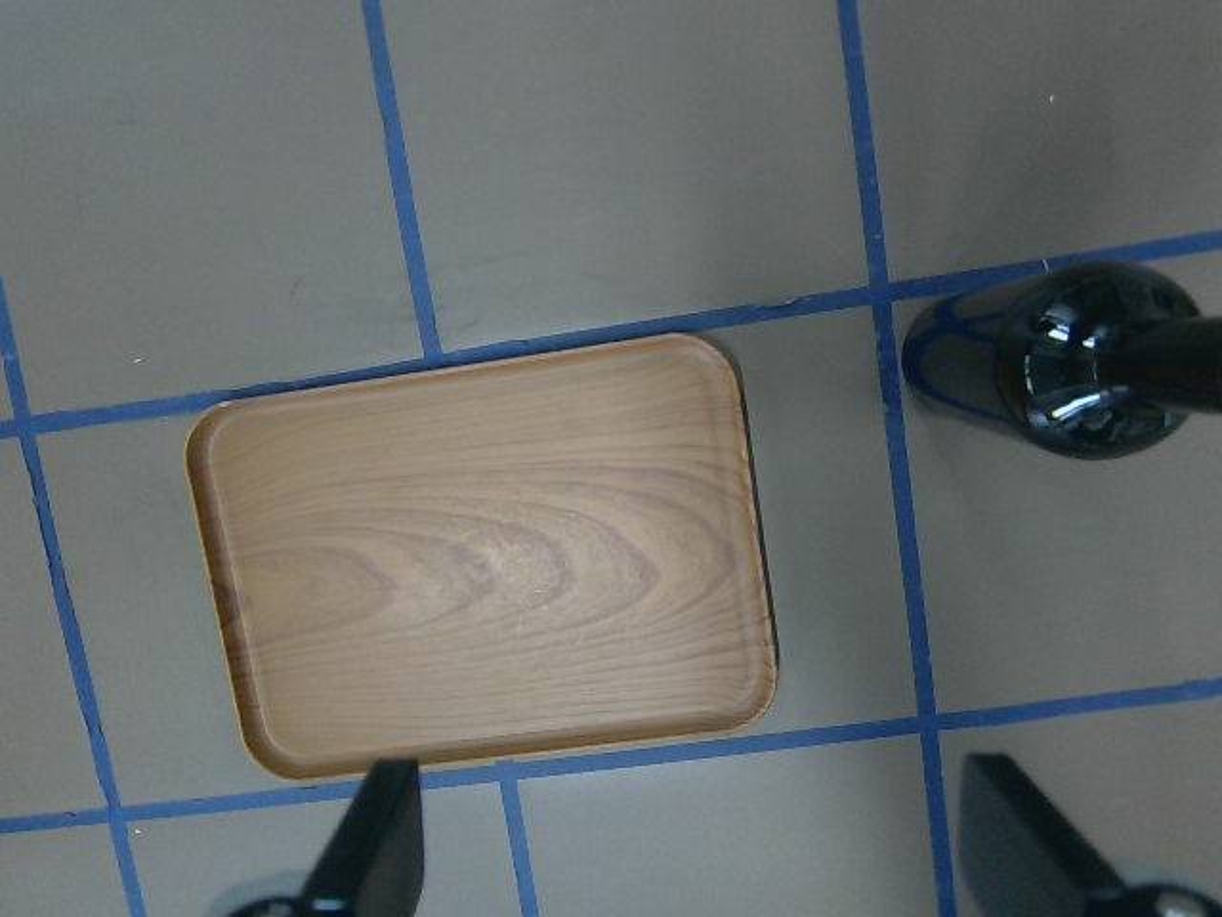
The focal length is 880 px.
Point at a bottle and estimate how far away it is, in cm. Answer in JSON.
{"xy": [1089, 358], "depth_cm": 29.8}
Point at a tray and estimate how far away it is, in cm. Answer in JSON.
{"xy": [489, 558], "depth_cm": 49.6}
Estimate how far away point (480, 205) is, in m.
0.472
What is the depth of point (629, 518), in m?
0.488
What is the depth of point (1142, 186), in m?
0.451
